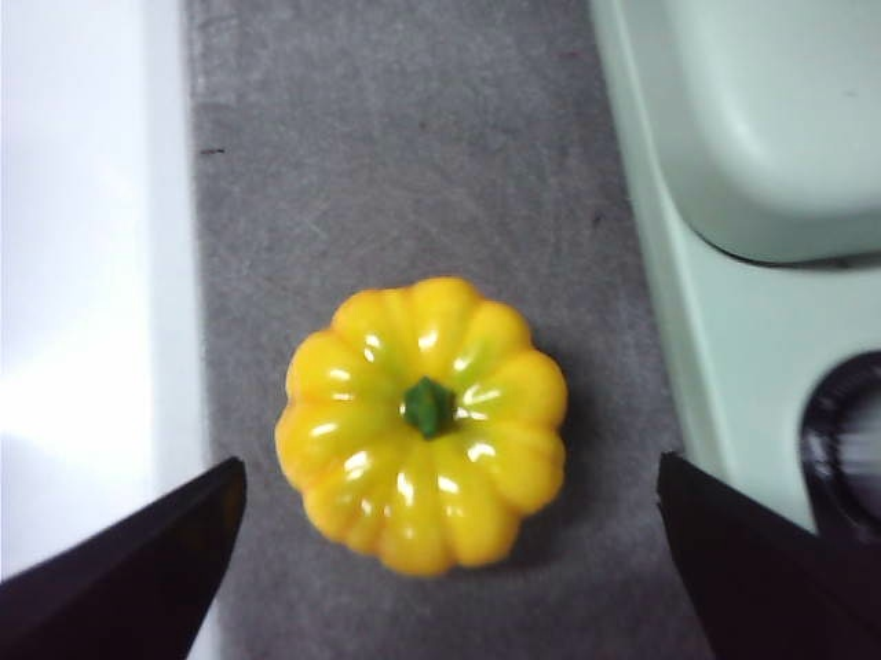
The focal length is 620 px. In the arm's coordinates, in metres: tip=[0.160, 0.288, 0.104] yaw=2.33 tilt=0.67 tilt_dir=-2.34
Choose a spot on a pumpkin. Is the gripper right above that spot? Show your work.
Pumpkin: at (423, 425)
Where the gripper would land: (458, 484)
Error right in the picture ≈ -0.009 m
Error up in the picture ≈ 0.014 m
Picture right, in the arm's axes = (cos(yaw), sin(yaw)) = (cos(2.33), sin(2.33)) = (-0.688, 0.725)
Picture up, in the arm's axes = (-sin(yaw), cos(yaw)) = (-0.725, -0.688)
Move = error right * picture right + error up * picture up = -0.009 * (-0.688, 0.725) + 0.014 * (-0.725, -0.688) = (-0.004, -0.016) m
Goal = tip + move = (0.160, 0.288) + (-0.004, -0.016) = (0.156, 0.272) m
Length of the move = sqrt((-0.004)^2 + (-0.016)^2) = 0.016 m
Lined up (within 0.02 m)? 0.016 < 0.02, so yes
